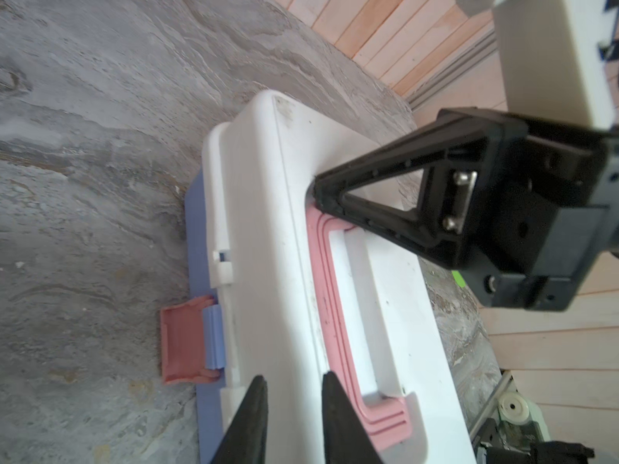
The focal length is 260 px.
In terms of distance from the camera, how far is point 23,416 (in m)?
0.128

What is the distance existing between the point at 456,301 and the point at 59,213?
2.136 ft

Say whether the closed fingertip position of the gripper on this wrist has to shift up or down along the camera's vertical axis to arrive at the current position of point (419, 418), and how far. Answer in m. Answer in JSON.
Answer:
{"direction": "down", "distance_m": 0.046}

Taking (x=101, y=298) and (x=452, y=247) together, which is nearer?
(x=452, y=247)

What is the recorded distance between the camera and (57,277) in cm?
15.5

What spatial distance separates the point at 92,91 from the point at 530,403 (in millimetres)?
814

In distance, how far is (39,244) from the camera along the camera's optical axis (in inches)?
6.05

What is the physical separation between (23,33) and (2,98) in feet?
0.188

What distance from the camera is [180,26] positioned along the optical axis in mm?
289

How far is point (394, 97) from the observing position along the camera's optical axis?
0.732 metres

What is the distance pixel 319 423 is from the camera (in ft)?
0.351

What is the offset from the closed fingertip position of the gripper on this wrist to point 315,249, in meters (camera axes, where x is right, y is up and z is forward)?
(0.009, 0.044, 0.048)

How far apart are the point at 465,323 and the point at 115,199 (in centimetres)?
65.2

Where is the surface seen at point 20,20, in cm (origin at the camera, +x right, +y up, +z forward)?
(-21.5, 14.7, 18.5)

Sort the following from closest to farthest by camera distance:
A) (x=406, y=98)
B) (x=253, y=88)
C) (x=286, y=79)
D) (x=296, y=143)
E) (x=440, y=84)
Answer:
(x=296, y=143) → (x=253, y=88) → (x=286, y=79) → (x=440, y=84) → (x=406, y=98)

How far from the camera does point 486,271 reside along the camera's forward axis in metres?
0.118

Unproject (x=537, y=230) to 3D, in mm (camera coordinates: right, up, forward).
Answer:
(85, 0, 103)

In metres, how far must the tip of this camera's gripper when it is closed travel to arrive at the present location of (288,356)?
0.020

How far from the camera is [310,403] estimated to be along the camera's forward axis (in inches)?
4.23

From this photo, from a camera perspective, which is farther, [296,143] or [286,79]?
[286,79]

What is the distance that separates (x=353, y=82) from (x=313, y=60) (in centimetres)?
12.5

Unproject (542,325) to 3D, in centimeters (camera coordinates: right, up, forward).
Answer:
(53.4, -20.2, 62.7)

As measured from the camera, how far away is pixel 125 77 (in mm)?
226

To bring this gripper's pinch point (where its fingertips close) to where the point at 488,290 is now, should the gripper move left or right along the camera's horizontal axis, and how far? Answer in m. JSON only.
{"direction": "right", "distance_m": 0.084}

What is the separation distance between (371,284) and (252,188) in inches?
3.44

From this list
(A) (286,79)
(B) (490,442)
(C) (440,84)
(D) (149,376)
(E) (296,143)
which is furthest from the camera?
(C) (440,84)

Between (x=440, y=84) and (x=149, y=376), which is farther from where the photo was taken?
(x=440, y=84)
